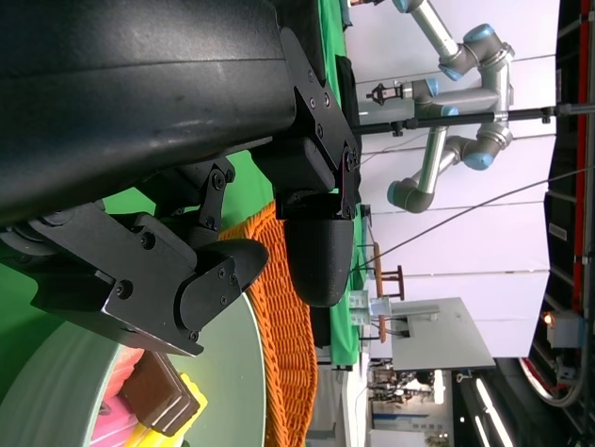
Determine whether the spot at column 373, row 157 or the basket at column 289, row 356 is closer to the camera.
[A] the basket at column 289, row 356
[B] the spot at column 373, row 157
A
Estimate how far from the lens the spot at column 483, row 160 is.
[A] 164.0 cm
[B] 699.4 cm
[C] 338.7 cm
A
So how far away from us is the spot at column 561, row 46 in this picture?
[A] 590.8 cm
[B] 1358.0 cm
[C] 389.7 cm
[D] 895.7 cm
C
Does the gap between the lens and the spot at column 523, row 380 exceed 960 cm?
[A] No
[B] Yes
A
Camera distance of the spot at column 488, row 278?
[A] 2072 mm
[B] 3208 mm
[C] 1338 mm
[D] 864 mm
A
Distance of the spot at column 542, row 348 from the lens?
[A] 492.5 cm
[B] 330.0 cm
A
